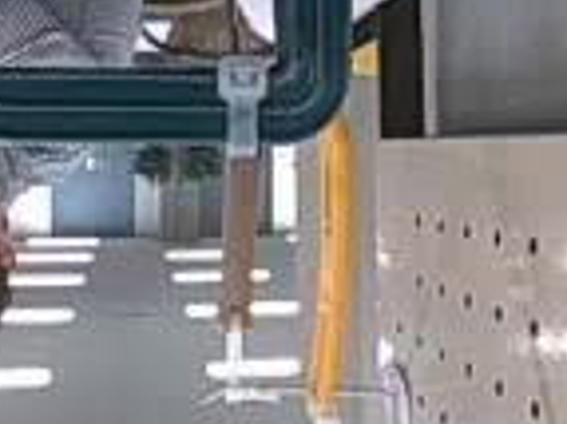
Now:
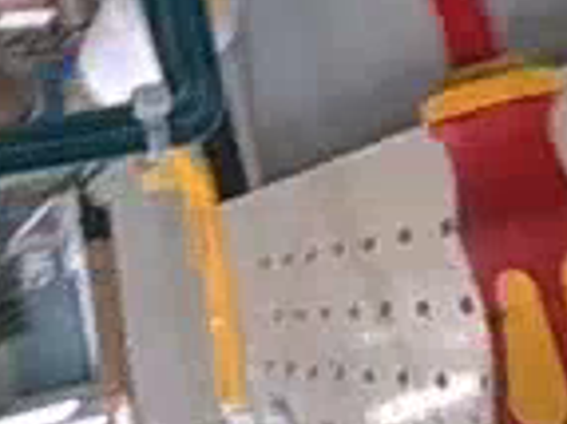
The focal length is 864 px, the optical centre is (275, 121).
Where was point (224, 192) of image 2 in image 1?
[392, 125]
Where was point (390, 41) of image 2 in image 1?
out of view
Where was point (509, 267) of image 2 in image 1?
out of view
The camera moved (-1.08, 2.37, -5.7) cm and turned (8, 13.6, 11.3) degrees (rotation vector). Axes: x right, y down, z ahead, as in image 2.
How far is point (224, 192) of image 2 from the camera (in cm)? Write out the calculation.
Same point in image 1: (392, 125)
Lens distortion: small
Without the rotation = (392, 125) rotated by (-8, -13.6, -11.3) degrees = (198, 243)
Parallax in y = 243 - 192 = 51 px
Pixels from centre = 243 - 121 = 122 px
Depth = (focal length * move down - pixels from centre * move ahead) / parallax = (864 * 2.37 - 122 * (-5.7)) / 51 = (2047.68 - (-695.4)) / 51 = 2743.08 / 51 = 53.8 cm
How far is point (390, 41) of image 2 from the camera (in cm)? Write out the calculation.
Same point in image 1: out of view, so can't triangulate
Estimated depth ~ 38.8 cm
